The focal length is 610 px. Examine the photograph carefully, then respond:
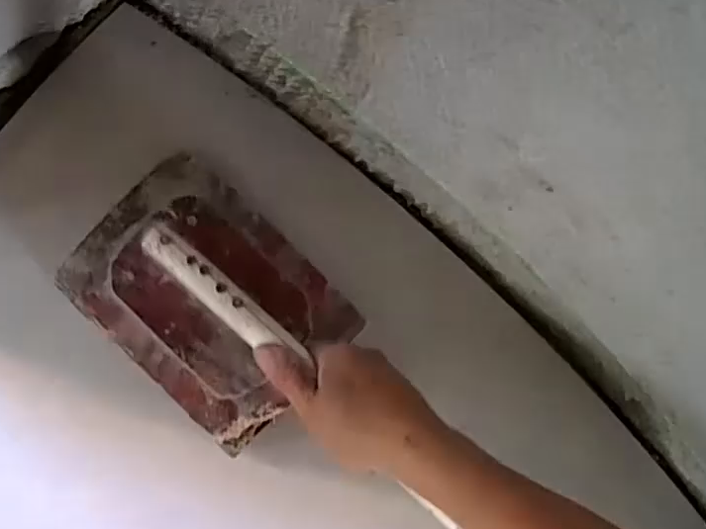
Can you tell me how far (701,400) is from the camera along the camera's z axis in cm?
43.8

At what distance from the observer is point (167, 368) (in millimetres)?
454

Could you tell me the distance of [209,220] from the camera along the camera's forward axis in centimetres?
48.0

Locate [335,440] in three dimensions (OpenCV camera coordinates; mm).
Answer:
(-11, 112, 378)

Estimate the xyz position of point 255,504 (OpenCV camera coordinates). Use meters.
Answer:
(-0.084, 0.208, 0.495)

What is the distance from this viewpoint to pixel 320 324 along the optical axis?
19.00 inches

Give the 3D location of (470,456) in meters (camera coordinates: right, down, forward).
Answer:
(0.074, 0.115, 0.357)

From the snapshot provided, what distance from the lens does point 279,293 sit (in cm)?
46.5

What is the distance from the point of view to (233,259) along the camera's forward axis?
46.8 cm

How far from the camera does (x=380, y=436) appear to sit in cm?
37.0

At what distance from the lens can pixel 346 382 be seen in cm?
39.3

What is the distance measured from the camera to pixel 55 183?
1.748 feet
